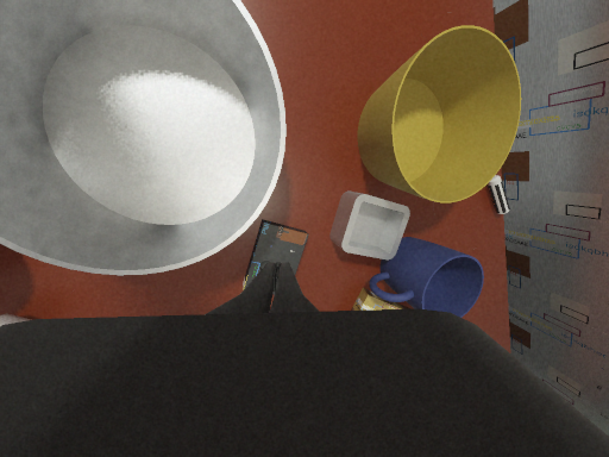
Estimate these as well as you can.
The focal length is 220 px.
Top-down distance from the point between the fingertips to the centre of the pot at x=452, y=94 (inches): 9 inches
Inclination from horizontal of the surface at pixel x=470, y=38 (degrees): 83 deg
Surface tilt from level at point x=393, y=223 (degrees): 89 deg
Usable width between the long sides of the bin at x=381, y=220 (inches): 2 inches
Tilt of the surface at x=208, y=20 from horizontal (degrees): 82 deg
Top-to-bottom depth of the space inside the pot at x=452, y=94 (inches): 3 inches
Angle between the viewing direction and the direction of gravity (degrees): 22 deg
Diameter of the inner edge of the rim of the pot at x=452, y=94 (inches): 6 inches
